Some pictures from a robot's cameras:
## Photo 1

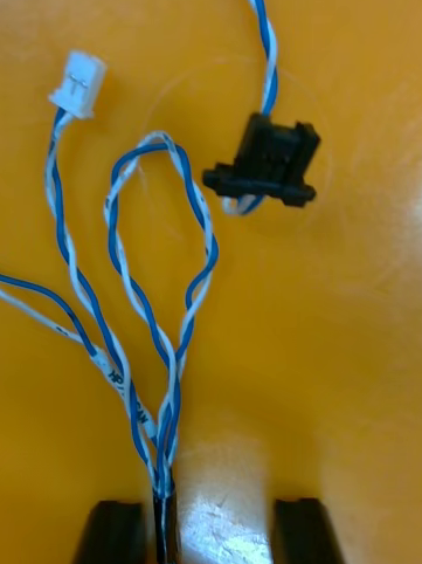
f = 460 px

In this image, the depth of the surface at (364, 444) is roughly 9 cm.
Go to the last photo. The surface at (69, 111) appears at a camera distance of 7 cm.
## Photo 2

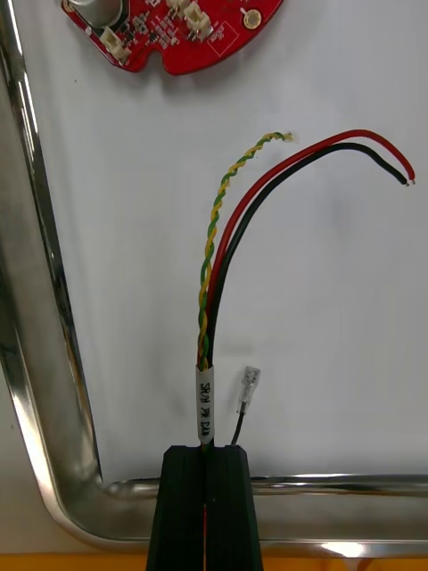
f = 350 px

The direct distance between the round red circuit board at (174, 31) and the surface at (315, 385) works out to 17 cm.
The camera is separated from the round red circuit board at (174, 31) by 12 cm.
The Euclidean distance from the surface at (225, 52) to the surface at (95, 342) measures 14 cm.
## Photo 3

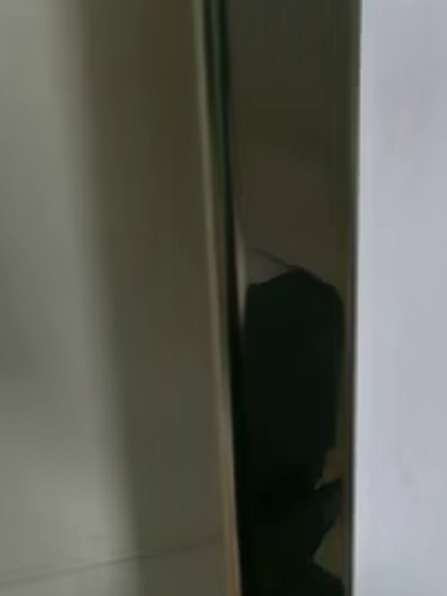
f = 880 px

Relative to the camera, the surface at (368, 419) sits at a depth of 13 cm.
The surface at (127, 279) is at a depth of 11 cm.
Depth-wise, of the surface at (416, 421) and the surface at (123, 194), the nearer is the surface at (123, 194).
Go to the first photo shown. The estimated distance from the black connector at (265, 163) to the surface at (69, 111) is 3 cm.
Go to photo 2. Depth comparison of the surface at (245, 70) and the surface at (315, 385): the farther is the surface at (315, 385).
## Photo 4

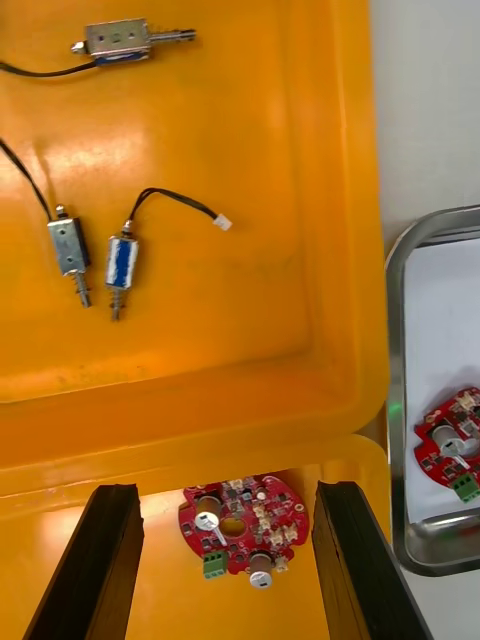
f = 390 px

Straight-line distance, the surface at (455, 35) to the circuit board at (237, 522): 33 cm.
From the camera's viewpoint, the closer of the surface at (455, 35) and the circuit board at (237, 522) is the surface at (455, 35).
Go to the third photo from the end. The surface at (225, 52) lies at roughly 12 cm from the camera.
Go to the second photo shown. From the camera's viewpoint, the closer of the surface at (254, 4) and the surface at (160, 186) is the surface at (254, 4).
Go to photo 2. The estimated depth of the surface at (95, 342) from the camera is 18 cm.
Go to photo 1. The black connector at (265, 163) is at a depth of 6 cm.
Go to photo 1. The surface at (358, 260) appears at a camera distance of 8 cm.
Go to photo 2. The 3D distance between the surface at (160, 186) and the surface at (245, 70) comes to 6 cm.
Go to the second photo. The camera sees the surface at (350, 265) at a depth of 16 cm.
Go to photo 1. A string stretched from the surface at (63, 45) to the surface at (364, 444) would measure 9 cm.
